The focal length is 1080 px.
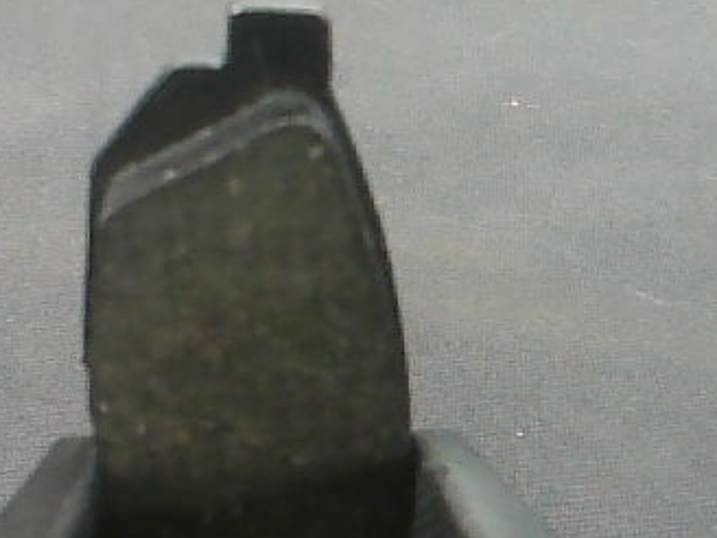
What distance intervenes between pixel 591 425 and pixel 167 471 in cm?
31.9

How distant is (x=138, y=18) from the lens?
0.614 meters

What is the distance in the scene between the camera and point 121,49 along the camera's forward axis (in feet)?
1.925

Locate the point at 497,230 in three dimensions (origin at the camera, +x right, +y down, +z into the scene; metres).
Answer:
(0.062, -0.017, 0.494)

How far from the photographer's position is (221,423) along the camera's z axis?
115mm

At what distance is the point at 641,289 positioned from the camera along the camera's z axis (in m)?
0.474

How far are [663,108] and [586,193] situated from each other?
3.74 inches

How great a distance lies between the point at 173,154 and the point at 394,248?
37.1 cm

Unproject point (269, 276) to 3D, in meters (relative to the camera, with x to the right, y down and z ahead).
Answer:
(-0.009, 0.001, 0.113)

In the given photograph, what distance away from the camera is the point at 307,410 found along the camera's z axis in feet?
0.381

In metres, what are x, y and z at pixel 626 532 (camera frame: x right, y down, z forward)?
(0.089, 0.089, 0.380)

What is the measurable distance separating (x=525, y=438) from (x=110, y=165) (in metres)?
0.315

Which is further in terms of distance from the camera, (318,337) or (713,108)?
(713,108)

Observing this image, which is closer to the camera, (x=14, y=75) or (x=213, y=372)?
(x=213, y=372)

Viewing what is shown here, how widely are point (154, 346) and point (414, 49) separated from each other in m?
0.516

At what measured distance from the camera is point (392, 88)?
1.897 feet

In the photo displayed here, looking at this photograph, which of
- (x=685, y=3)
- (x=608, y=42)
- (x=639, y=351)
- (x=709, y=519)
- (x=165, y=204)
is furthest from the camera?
(x=685, y=3)

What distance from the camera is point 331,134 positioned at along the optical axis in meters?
0.108

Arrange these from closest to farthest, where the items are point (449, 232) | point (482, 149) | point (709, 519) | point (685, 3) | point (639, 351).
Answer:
1. point (709, 519)
2. point (639, 351)
3. point (449, 232)
4. point (482, 149)
5. point (685, 3)

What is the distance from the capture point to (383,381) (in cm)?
11.7

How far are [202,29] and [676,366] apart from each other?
32.3cm

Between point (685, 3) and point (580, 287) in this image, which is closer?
point (580, 287)

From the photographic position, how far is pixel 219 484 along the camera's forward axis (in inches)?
4.58
